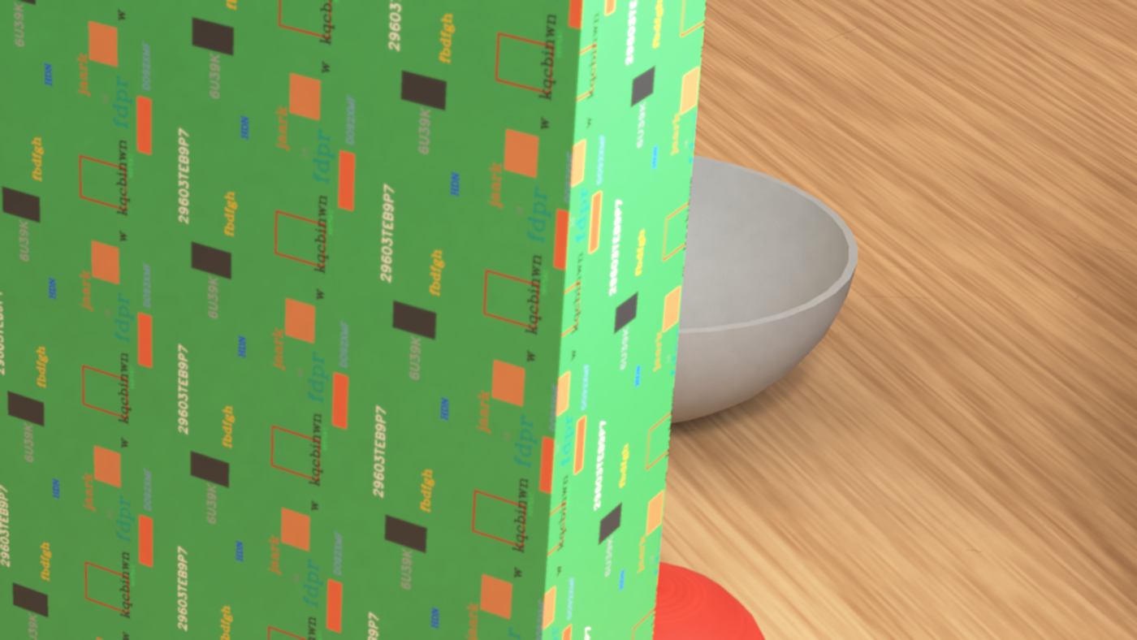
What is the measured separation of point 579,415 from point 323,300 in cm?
5.9

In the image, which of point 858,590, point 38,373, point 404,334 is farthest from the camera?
point 858,590

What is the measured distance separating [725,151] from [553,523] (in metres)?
0.599

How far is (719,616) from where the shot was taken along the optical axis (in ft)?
2.407

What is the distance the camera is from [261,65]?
594 millimetres

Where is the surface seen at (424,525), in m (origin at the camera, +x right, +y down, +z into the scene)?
(-0.031, 0.043, 0.617)

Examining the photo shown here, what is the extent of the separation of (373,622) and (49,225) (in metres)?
0.112

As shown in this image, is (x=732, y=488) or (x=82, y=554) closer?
(x=82, y=554)

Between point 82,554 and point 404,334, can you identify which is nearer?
point 404,334

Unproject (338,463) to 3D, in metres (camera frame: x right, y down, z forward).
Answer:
(-0.049, 0.031, 0.622)

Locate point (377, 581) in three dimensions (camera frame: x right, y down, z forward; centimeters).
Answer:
(-4.1, 5.6, 62.9)

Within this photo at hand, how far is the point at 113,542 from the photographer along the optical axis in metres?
0.663

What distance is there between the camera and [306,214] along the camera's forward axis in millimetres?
602

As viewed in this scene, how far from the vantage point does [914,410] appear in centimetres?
98.5

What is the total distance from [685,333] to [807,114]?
13.63 inches

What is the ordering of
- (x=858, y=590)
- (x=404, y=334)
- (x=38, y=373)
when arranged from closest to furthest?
(x=404, y=334) < (x=38, y=373) < (x=858, y=590)

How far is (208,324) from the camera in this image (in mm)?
626

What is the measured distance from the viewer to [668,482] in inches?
36.53

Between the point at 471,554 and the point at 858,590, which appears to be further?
the point at 858,590

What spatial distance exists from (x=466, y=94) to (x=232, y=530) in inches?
5.04

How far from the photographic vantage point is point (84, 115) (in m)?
0.622

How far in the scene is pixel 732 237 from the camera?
1.029m

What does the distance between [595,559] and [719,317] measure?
1.302 ft
